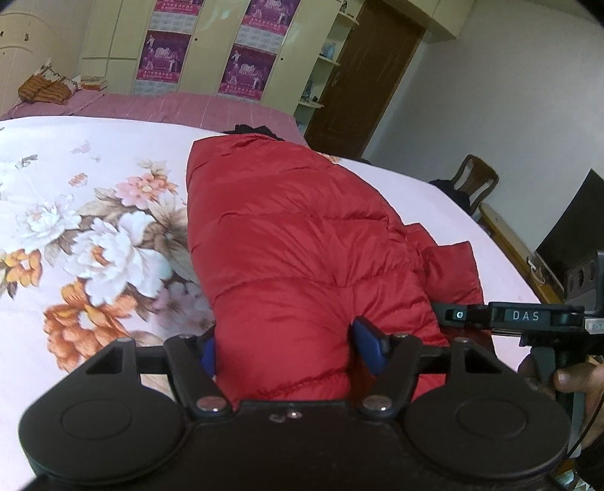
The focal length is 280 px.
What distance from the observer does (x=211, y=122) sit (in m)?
1.35

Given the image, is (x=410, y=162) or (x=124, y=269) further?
(x=410, y=162)

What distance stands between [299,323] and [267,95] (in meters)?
2.58

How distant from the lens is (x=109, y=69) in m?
1.57

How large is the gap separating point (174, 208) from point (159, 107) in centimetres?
142.1

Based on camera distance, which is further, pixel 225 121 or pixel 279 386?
pixel 225 121

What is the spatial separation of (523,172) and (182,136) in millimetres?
2223

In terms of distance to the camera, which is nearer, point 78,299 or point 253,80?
point 78,299

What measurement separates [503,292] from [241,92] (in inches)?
94.84

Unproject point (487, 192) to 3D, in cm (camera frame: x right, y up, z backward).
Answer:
(149.4, 54.0, -184.4)

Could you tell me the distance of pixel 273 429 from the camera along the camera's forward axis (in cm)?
5.6

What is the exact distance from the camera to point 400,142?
2.81m

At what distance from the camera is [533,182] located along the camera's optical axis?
1.48 meters

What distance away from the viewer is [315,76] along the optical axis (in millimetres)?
2468

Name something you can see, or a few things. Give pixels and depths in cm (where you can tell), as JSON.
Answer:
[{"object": "floral bed cover", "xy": [94, 226], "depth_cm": 27.2}, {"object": "dark screen", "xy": [573, 226]}, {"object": "red puffer jacket", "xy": [295, 234]}, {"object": "wooden chair", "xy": [473, 181], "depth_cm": 196.2}, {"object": "pink sheet", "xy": [181, 105], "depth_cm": 142.9}]

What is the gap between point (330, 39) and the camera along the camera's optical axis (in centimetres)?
217.4

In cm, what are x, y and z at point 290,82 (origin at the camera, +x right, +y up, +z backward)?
(-6.7, 157.6, -216.4)

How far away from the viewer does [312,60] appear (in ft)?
6.70
